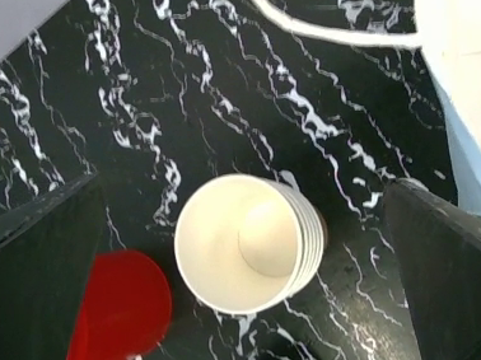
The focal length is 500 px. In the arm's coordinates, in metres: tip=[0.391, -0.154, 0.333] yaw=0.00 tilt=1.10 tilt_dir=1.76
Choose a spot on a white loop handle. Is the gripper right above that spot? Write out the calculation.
White loop handle: at (308, 28)
Where the gripper would land: (365, 216)
Gap right in the image ≈ -0.048 m
Gap up in the image ≈ 0.181 m
Image right, in the arm's axes = (cos(yaw), sin(yaw)) = (cos(0.00), sin(0.00)) = (1.000, 0.000)
Image up, in the arm's axes = (-sin(yaw), cos(yaw)) = (0.000, 1.000)
Move = gap right * image right + gap up * image up = -0.048 * (1.000, 0.000) + 0.181 * (0.000, 1.000) = (-0.048, 0.181) m
Target = tip + move = (0.391, -0.154) + (-0.048, 0.181) = (0.343, 0.027) m
Distance to move = sqrt((-0.048)^2 + 0.181^2) = 0.187 m
Lined up (within 0.02 m)? 0.187 >= 0.02, so no
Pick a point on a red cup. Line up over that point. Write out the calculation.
Red cup: at (125, 314)
Where the gripper would land: (365, 216)
Gap right in the image ≈ -0.194 m
Gap up in the image ≈ -0.086 m
Image right, in the arm's axes = (cos(yaw), sin(yaw)) = (cos(0.00), sin(0.00)) = (1.000, 0.000)
Image up, in the arm's axes = (-sin(yaw), cos(yaw)) = (0.000, 1.000)
Move = gap right * image right + gap up * image up = -0.194 * (1.000, 0.000) + (-0.086) * (0.000, 1.000) = (-0.194, -0.086) m
Target = tip + move = (0.391, -0.154) + (-0.194, -0.086) = (0.197, -0.240) m
Distance to move = sqrt((-0.194)^2 + (-0.086)^2) = 0.212 m
Lined up before the move (within 0.02 m)? 0.212 >= 0.02, so no
